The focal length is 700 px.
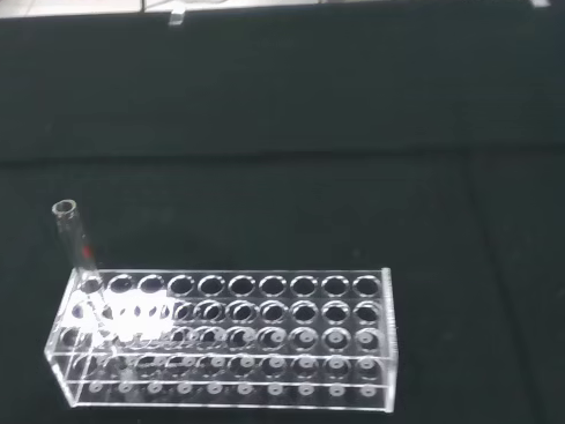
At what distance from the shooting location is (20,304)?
0.627m

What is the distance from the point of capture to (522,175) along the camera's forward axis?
2.373 feet

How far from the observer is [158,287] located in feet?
1.844

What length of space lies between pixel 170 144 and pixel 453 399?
41.4 cm

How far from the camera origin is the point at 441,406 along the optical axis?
54.0cm

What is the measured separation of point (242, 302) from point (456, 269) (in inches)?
8.23

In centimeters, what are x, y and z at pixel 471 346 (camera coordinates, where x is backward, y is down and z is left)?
(-57.8, 10.8, -15.2)

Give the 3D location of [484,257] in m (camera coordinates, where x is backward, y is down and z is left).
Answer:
(-0.646, 0.041, -0.182)

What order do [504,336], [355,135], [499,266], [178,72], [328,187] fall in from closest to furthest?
[504,336], [499,266], [328,187], [355,135], [178,72]

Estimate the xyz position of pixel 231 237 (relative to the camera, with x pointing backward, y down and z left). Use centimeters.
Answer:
(-67.7, 2.5, 4.9)

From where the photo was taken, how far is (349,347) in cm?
52.3

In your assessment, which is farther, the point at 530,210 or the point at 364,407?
the point at 530,210

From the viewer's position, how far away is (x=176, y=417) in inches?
21.23

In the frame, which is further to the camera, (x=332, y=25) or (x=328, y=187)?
(x=332, y=25)

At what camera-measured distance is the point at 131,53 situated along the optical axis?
93.3 centimetres

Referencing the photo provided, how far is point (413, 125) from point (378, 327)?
1.108ft

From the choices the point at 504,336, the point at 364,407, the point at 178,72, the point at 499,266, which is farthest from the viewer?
the point at 178,72

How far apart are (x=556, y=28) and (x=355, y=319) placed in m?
0.592

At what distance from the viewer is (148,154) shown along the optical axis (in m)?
0.775

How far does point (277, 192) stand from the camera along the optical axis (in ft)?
2.363

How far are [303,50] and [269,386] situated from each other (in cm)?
50.7

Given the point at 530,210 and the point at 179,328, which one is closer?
the point at 179,328

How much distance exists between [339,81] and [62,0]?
1967 millimetres
